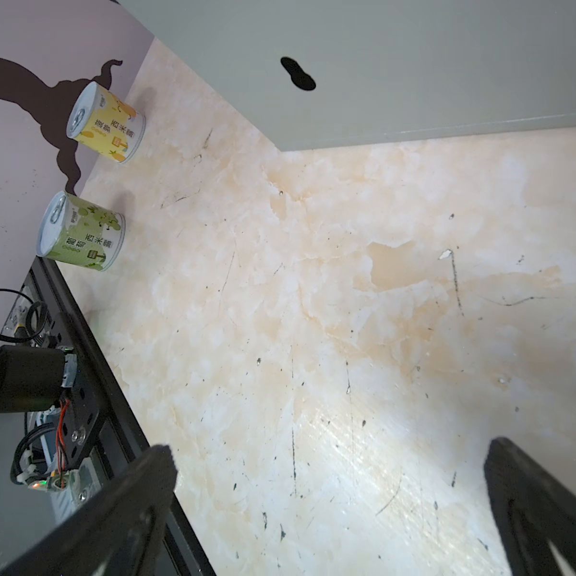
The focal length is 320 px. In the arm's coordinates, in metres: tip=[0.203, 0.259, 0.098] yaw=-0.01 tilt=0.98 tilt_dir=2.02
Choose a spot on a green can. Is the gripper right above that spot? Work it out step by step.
Green can: at (82, 232)
Spot straight below the gripper: (420, 436)
Gap right in the image: about -0.351 m
Gap up in the image: about 0.188 m
Image right, in the arm's axes = (cos(yaw), sin(yaw)) = (cos(-0.01), sin(-0.01)) = (1.000, -0.010)
Image up, in the arm's axes = (-sin(yaw), cos(yaw)) = (0.010, 1.000)
Move = gap right * image right + gap up * image up = -0.351 * (1.000, -0.010) + 0.188 * (0.010, 1.000) = (-0.349, 0.192) m
Goal = tip + move = (0.203, 0.259) + (-0.349, 0.192) = (-0.146, 0.451) m
Length of the move = sqrt((-0.349)^2 + 0.192^2) = 0.398 m
Lined up (within 0.02 m)? 0.398 >= 0.02, so no
